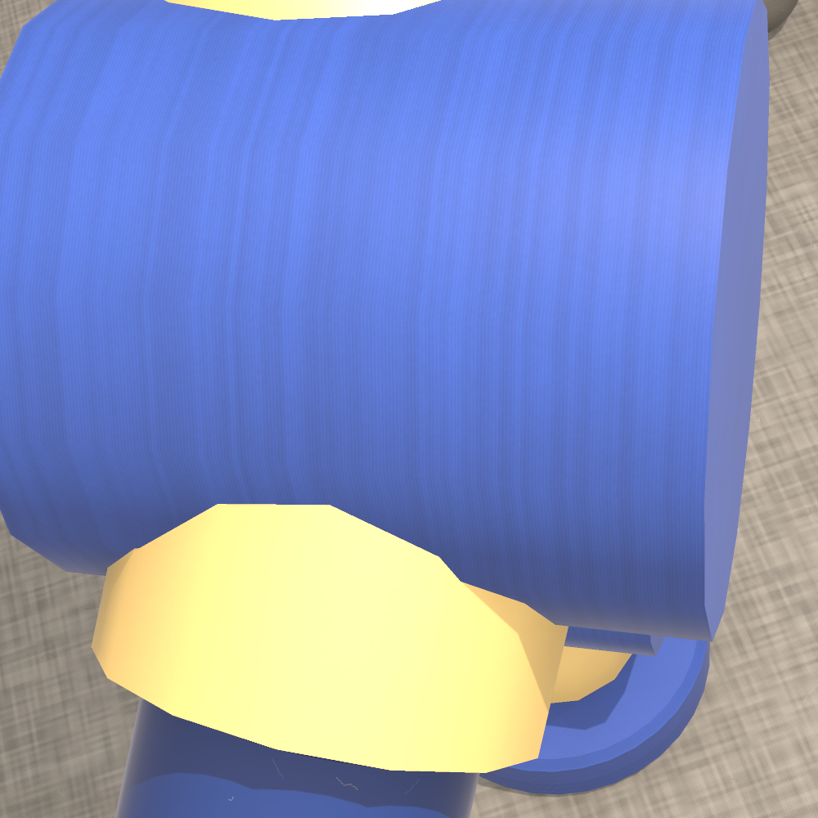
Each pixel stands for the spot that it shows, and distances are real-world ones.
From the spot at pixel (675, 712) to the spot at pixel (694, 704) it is 2.3 cm.
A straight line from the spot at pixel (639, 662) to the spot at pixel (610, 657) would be 2.6 cm long.
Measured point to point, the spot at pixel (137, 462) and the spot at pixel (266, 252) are 4.0 cm apart.
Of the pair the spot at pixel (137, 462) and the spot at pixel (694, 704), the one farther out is the spot at pixel (694, 704).
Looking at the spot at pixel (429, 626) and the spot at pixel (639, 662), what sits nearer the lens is the spot at pixel (429, 626).
